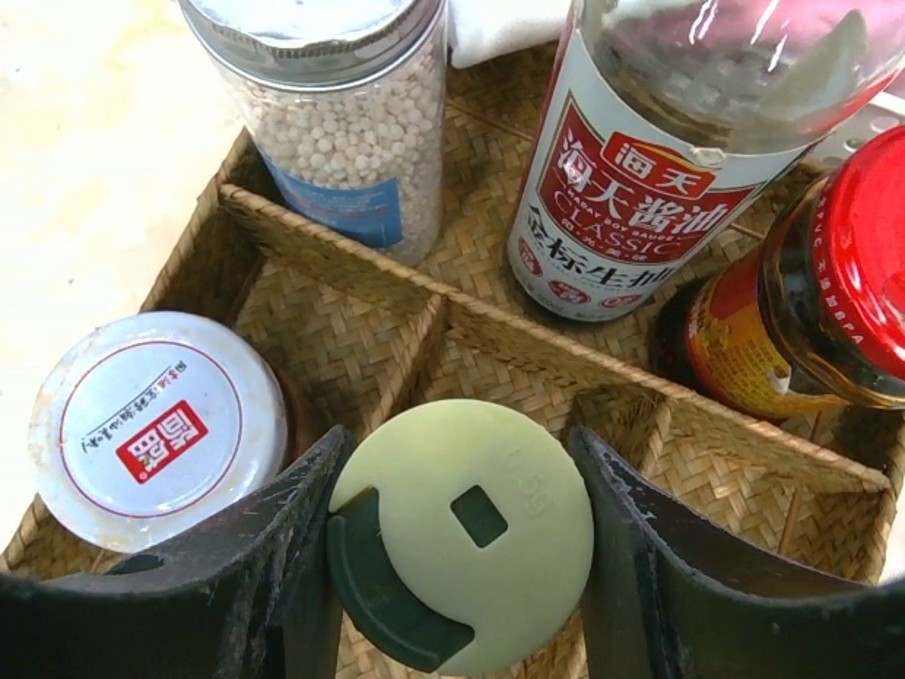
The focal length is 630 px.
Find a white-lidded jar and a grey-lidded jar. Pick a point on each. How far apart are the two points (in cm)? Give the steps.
White-lidded jar: pixel (158, 424), depth ≈ 15.8 cm
Grey-lidded jar: pixel (334, 102), depth ≈ 14.1 cm
Difference across the image ≈ 8.8 cm
Depth difference = 15.8 - 14.1 = 1.7 cm
Straight-line distance = sqrt(difference across the image^2 + depth difference^2) = sqrt(8.8^2 + 1.7^2) = 9.0 cm
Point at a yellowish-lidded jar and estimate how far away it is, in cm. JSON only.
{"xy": [485, 498], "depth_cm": 10.8}
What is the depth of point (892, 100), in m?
0.21
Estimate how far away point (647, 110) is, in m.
0.12
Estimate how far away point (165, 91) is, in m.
0.28
